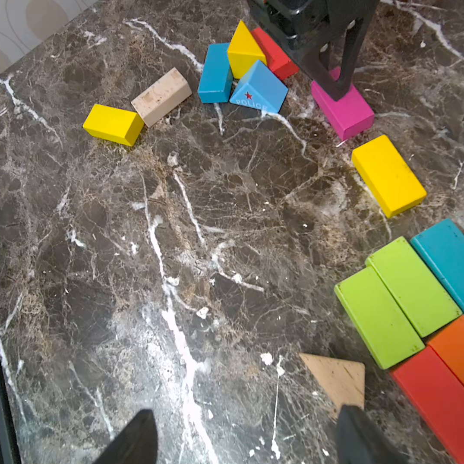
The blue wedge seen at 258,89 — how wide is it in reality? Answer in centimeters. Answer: It measures about 4.5 centimeters.
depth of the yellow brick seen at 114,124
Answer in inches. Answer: Roughly 12.1 inches from the viewpoint.
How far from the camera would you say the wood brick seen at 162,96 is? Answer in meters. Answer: Maybe 0.303 meters.
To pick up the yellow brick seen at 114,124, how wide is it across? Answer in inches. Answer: Maybe 1.3 inches.
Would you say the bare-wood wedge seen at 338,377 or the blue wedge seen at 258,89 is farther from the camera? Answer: The blue wedge.
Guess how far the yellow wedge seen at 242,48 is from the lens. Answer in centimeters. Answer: Around 27.7 centimeters.
